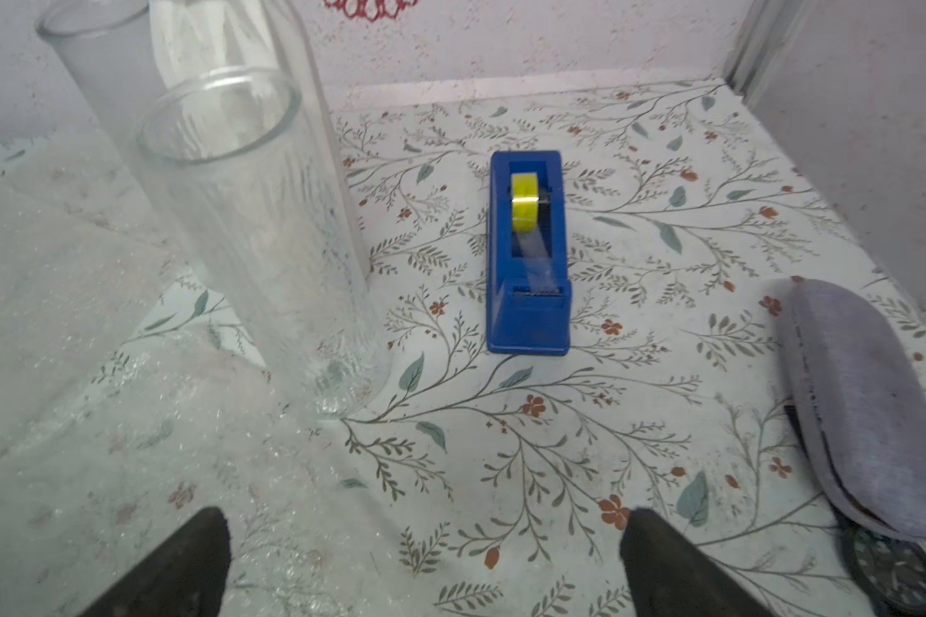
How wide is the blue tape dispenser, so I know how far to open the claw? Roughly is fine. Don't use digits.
six centimetres

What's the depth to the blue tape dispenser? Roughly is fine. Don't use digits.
twenty-seven centimetres

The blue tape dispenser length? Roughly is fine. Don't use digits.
sixteen centimetres

